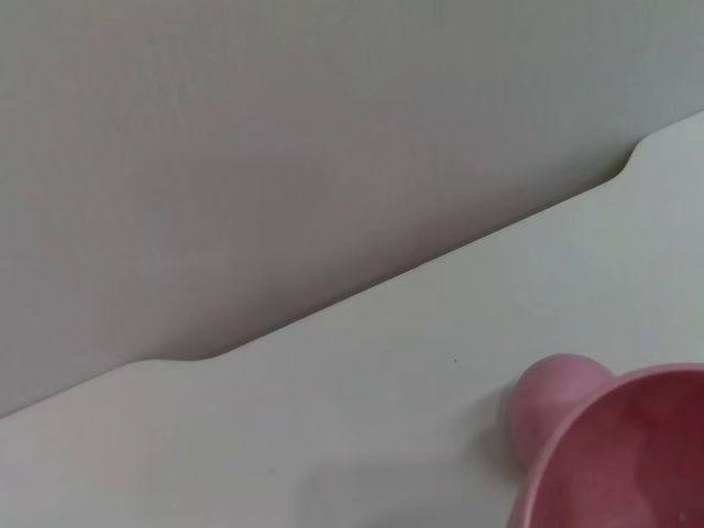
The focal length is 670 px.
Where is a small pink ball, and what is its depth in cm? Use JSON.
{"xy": [557, 402], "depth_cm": 32.8}
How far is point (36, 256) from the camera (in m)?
0.337
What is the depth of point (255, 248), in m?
0.405
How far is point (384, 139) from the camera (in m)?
0.390
